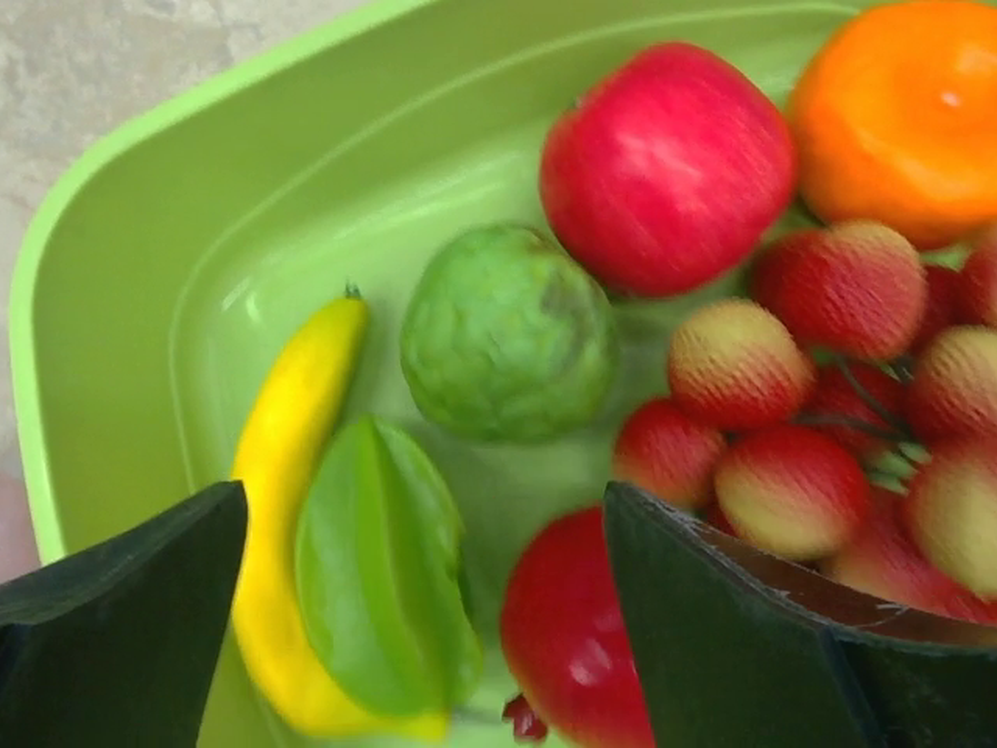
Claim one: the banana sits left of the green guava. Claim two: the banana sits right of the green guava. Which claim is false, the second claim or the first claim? the second claim
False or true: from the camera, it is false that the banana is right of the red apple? true
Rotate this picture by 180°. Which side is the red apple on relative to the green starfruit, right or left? left
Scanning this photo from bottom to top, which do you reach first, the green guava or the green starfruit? the green starfruit
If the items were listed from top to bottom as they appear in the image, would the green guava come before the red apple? no
